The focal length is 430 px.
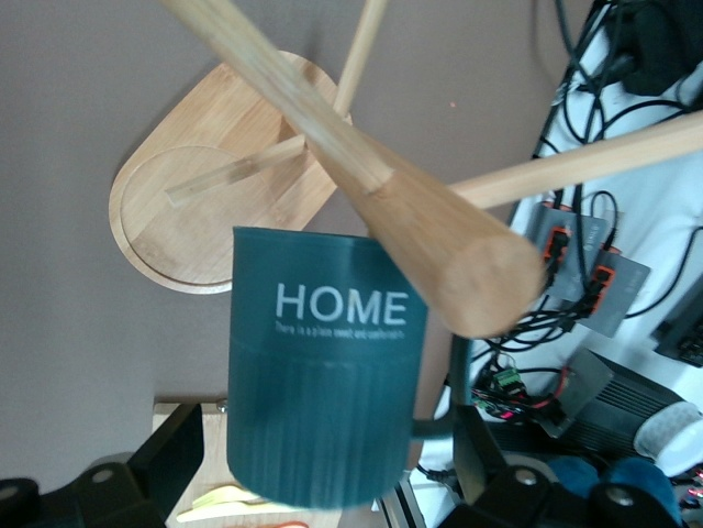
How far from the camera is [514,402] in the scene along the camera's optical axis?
54.3cm

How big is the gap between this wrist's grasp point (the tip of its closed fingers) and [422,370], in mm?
359

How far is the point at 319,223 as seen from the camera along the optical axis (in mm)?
386

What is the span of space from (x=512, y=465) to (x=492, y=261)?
6.3cm

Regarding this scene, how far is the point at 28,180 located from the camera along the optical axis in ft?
1.023

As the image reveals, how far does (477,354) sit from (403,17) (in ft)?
1.243

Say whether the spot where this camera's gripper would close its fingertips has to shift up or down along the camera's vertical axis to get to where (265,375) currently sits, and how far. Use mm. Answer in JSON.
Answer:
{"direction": "up", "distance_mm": 26}

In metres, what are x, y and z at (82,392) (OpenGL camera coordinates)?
(-0.260, -0.118, -0.403)

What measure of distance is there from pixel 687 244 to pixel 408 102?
0.431 meters

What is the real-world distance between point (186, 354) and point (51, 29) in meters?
0.279

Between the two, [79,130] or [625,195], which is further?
[625,195]

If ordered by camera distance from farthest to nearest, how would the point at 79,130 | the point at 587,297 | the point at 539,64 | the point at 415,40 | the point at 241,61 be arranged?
1. the point at 587,297
2. the point at 539,64
3. the point at 415,40
4. the point at 79,130
5. the point at 241,61

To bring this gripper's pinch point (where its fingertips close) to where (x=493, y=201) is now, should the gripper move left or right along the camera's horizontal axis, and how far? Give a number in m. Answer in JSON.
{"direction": "right", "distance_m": 0.050}

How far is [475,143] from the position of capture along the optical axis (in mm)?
391

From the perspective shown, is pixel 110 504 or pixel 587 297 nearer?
pixel 110 504

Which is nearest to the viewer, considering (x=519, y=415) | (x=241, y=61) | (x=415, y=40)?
(x=241, y=61)

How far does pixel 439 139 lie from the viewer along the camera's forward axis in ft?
1.246

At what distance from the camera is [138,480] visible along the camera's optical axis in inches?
4.45

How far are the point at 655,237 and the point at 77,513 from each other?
0.608m

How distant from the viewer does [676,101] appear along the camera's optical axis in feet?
1.418

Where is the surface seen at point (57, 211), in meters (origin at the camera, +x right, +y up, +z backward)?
(-0.230, 0.044, -0.326)

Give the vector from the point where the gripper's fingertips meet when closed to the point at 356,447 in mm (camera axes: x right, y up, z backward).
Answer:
(11, 1, 17)

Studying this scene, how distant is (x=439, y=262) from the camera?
0.286 feet

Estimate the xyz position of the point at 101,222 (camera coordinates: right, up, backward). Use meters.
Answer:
(-0.203, 0.037, -0.338)

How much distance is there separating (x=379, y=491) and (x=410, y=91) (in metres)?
0.305

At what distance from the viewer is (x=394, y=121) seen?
362 mm

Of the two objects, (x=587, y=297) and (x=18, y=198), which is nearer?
(x=18, y=198)
